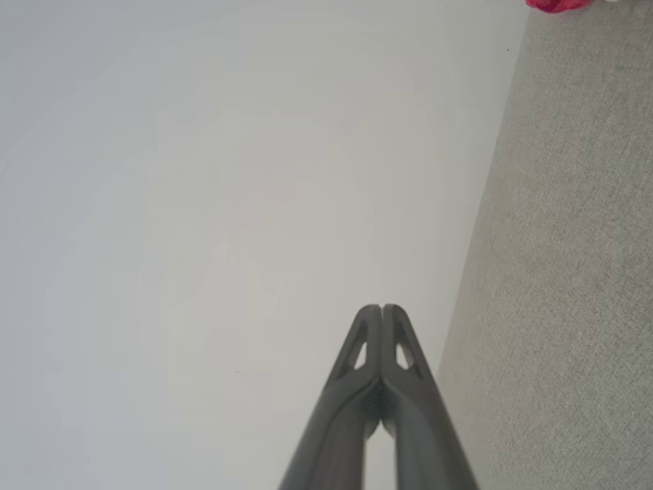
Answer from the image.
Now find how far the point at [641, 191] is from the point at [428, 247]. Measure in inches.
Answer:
16.8 in.
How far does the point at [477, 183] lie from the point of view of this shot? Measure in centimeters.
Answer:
54.7 cm.
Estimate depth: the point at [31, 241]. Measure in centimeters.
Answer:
59.5 cm.
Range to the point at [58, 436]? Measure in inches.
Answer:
29.2 in.
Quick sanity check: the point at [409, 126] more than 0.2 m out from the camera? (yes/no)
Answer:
Yes.
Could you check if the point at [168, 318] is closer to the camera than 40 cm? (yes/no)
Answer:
No.
